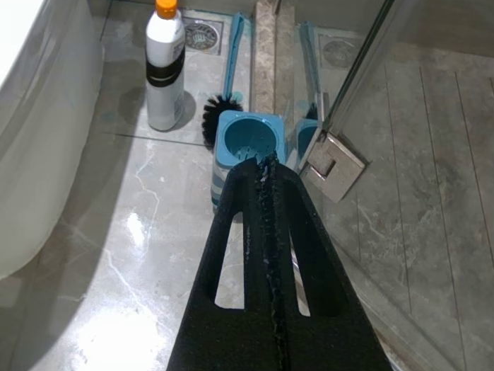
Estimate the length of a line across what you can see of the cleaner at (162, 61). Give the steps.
Real size ≈ 6.2 cm
Opposite edges: (145, 61), (184, 61)
Size in the image = 184 − 145 = 39 px
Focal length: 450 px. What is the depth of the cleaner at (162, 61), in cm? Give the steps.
Depth = focal length × real size / size in the image = 450 × 6.2 / 39 = 71.5 cm
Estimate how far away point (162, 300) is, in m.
0.72
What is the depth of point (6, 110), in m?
0.42
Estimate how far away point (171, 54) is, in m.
0.72
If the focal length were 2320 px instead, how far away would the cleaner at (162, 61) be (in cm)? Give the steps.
Depth = focal length × real size / size in the image = 2320 × 6.2 / 39 = 368.8 cm
